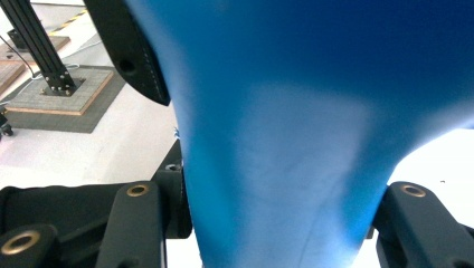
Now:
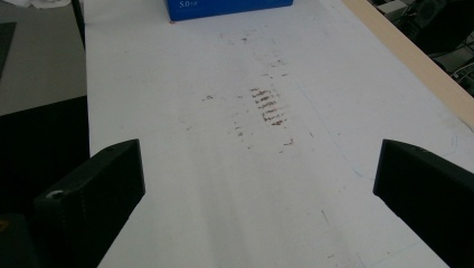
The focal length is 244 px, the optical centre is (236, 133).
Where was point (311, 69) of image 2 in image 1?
out of view
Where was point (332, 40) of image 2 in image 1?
out of view
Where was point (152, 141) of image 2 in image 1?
out of view
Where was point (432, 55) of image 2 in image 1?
out of view
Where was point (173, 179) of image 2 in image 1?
out of view
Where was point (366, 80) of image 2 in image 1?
out of view
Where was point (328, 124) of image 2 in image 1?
out of view
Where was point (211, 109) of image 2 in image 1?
out of view
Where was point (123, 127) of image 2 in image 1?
out of view
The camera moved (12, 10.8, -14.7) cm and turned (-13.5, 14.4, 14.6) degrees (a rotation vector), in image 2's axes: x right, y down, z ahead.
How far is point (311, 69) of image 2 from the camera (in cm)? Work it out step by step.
In image 1: out of view, so can't triangulate
Depth ≈ 39.5 cm
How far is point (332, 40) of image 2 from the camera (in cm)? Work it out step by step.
In image 1: out of view, so can't triangulate
Depth ≈ 43.7 cm
